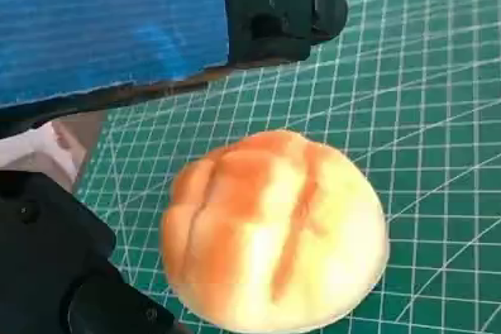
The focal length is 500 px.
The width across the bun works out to 2.9 in.
